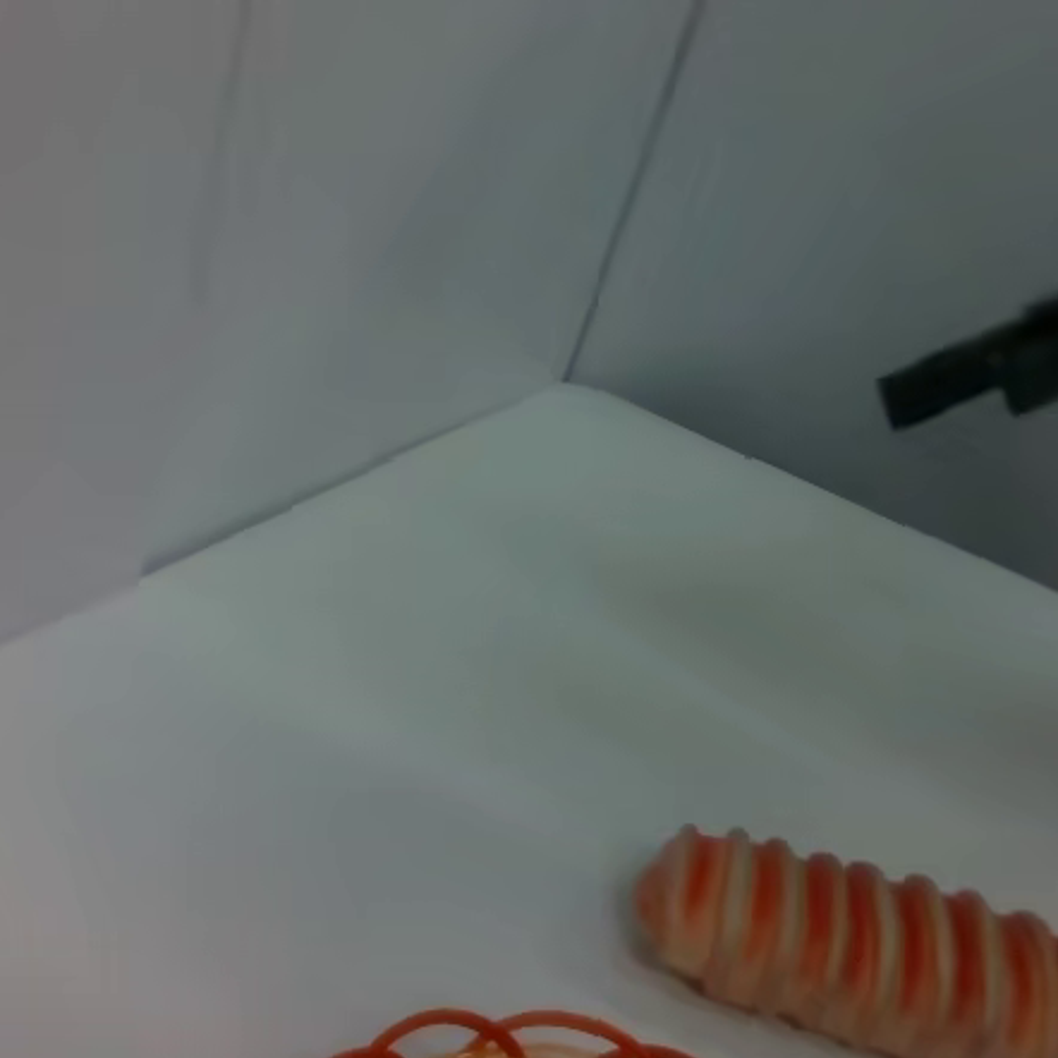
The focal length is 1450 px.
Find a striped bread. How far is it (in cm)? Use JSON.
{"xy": [906, 970], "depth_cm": 44.7}
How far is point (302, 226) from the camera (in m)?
0.595
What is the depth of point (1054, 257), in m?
0.809
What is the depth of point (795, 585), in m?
0.761
